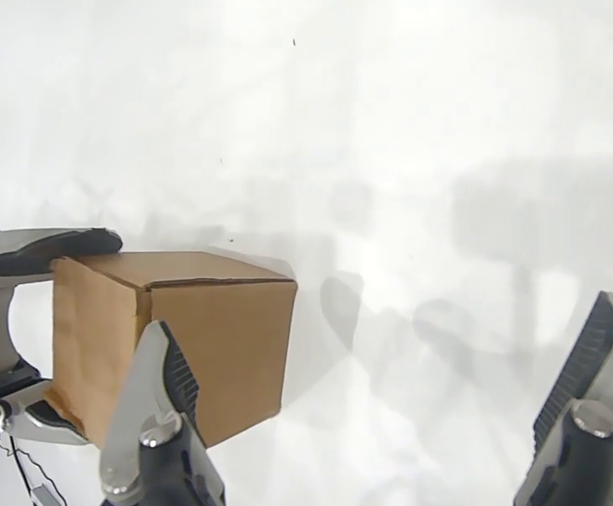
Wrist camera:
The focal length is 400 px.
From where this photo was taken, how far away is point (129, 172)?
around 31.2 cm

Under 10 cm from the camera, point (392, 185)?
no

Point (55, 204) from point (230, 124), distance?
around 23.7 cm

